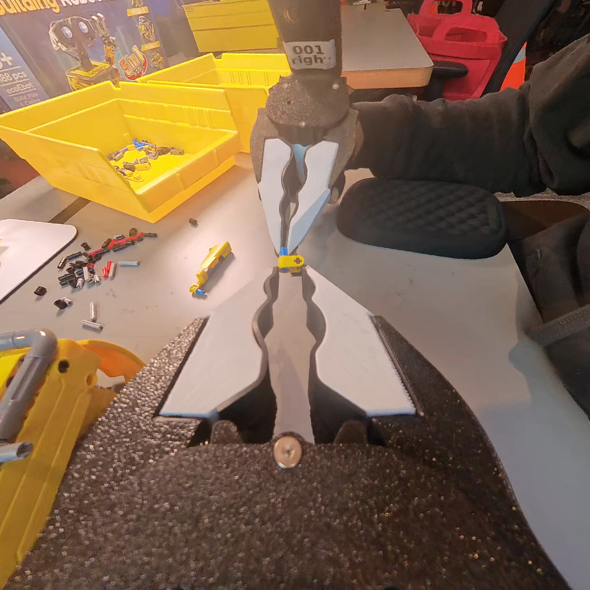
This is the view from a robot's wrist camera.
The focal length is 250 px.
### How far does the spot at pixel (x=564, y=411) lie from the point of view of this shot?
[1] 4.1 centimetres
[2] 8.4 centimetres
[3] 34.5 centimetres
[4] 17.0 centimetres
4

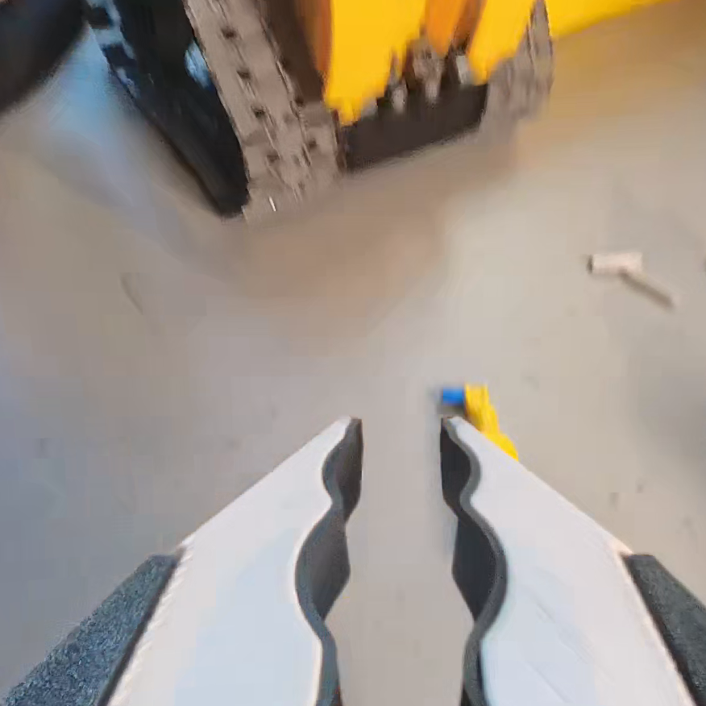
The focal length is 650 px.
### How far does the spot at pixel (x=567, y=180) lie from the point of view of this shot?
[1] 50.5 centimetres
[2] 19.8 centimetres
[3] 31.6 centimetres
3

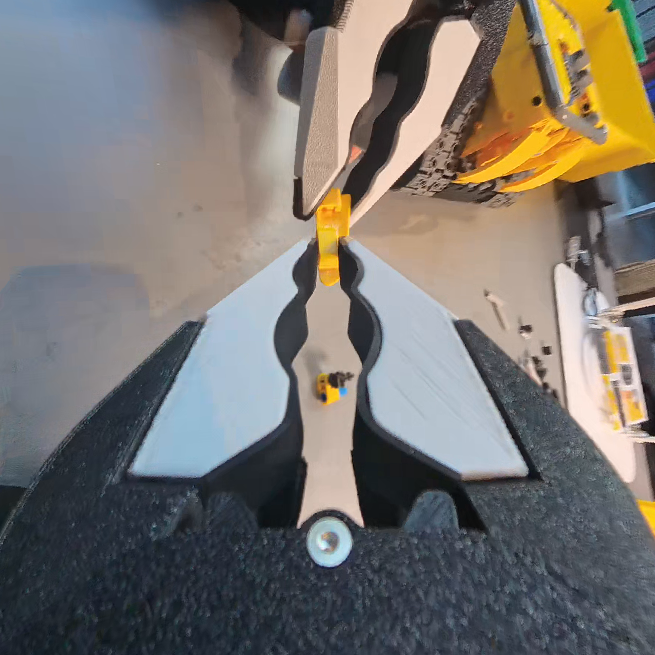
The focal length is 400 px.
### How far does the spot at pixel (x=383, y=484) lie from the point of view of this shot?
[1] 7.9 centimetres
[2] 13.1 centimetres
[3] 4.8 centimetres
1

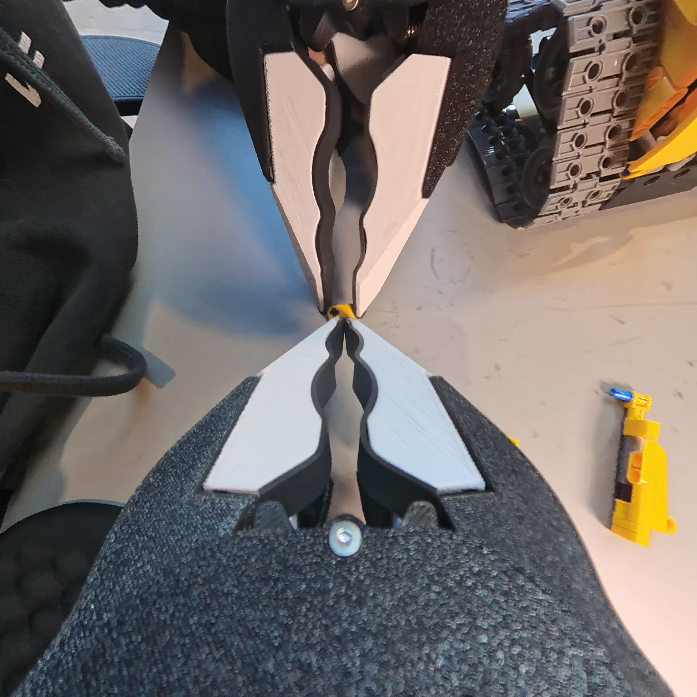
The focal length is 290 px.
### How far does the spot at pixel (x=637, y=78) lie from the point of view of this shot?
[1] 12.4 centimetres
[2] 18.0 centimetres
1

